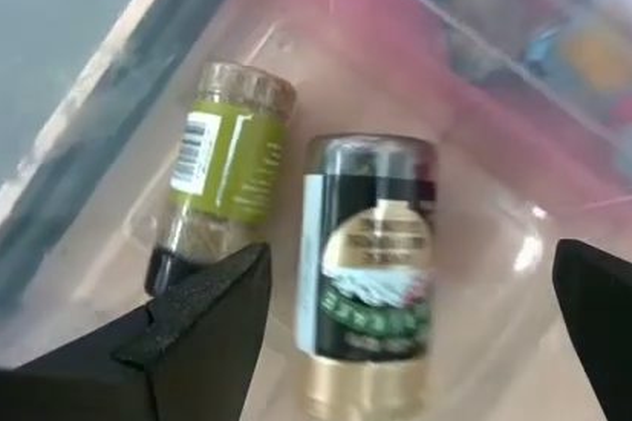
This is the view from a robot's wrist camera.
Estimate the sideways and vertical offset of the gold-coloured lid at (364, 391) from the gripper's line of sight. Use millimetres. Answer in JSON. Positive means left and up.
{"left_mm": 12, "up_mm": -86}

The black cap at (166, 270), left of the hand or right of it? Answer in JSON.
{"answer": "left"}

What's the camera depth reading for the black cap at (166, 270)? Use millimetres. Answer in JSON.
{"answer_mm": 208}

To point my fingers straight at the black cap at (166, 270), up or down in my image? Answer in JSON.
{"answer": "down"}

